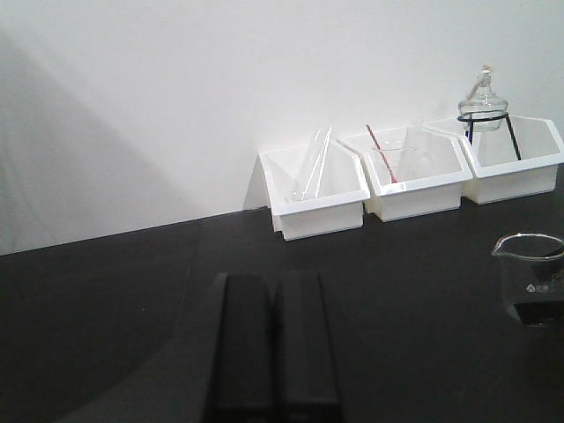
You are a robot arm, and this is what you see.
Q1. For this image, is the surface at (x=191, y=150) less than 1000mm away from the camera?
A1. Yes.

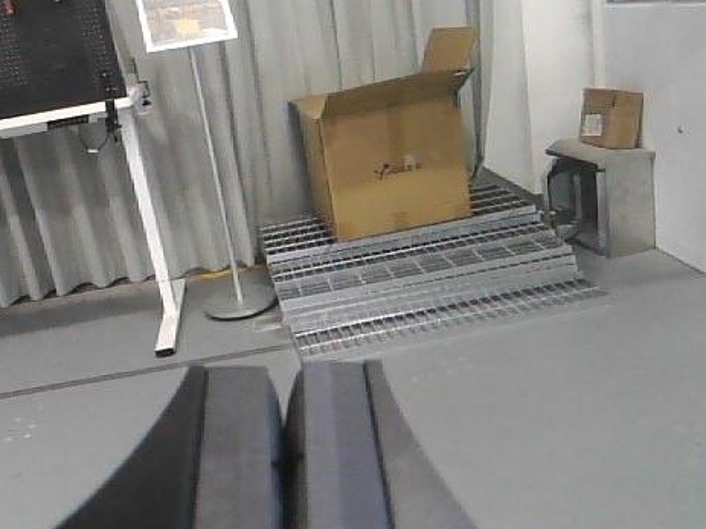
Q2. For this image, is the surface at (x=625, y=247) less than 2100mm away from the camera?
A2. No.

